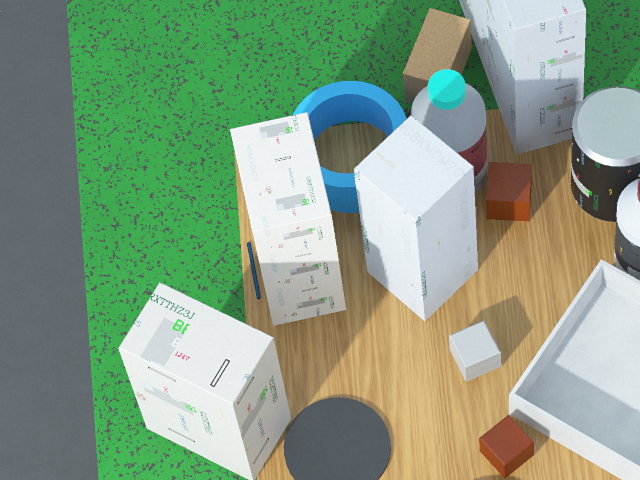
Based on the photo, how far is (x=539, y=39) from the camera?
2084 millimetres

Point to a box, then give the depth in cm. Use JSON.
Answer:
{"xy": [206, 381], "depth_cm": 199.6}

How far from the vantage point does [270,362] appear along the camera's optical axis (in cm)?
203.2

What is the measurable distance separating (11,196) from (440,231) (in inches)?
46.57

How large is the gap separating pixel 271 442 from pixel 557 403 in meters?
0.235

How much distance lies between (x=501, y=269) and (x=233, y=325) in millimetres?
290

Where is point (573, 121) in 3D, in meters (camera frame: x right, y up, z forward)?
(0.206, 0.096, 2.138)

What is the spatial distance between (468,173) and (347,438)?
0.255 metres

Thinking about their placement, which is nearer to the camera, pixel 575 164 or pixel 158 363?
pixel 158 363

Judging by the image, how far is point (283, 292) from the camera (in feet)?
7.027

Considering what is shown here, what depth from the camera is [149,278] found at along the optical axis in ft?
7.295

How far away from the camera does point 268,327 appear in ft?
7.202

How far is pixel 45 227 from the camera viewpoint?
3.139 m

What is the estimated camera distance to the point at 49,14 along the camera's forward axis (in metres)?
3.269

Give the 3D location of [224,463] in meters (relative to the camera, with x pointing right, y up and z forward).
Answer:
(-0.077, -0.181, 2.133)

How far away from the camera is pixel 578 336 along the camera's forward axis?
2.168m
